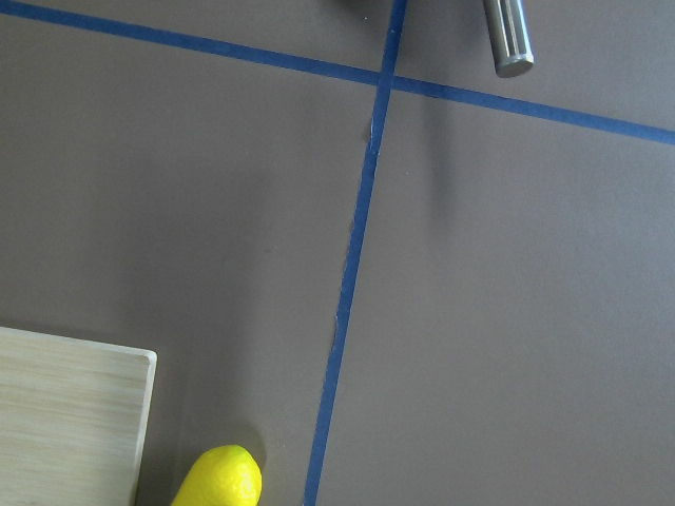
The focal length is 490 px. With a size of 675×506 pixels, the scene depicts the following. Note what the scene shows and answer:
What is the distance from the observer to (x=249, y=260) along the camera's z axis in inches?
14.26

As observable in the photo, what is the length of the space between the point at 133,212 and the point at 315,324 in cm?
15.7

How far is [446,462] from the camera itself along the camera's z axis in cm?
37.3

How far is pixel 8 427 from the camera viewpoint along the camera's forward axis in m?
0.344

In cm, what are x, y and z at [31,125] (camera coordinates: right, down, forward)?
(-22.3, -9.1, 35.2)

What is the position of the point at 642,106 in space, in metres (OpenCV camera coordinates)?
(0.236, -0.112, 0.377)

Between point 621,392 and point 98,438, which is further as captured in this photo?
point 621,392

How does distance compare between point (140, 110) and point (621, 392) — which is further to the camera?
point (621, 392)

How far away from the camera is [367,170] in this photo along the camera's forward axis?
0.365 meters

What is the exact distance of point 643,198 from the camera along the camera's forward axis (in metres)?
0.379

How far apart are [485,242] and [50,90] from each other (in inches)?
13.38

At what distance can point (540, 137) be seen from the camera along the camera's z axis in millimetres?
373

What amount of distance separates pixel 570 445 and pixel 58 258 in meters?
0.411

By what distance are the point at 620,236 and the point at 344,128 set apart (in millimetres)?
230

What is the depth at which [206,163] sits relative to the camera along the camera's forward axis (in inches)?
14.13

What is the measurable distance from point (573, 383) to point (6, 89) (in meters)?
0.476

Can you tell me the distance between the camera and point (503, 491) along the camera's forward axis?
1.235 feet

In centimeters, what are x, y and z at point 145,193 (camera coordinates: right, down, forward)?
(-14.2, -4.2, 35.7)

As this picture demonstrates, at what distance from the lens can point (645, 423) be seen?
38.2 cm

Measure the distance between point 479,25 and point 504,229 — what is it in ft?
0.509

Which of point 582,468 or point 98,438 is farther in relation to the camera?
point 582,468
